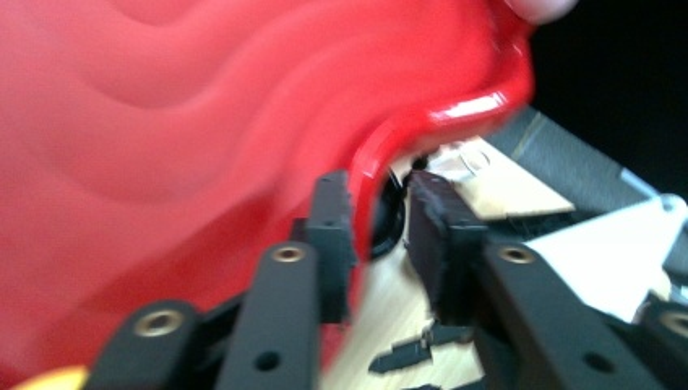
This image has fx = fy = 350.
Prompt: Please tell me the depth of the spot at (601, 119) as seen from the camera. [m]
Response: Approximately 1.297 m.

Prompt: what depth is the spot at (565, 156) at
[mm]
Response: The depth is 1527 mm.

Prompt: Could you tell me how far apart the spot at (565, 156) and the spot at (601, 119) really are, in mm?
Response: I get 256 mm.

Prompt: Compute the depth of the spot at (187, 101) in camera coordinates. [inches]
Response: That's 4.5 in.

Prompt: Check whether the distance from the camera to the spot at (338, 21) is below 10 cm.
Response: Nope.

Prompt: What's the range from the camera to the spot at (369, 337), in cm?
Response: I'd say 41.0 cm.

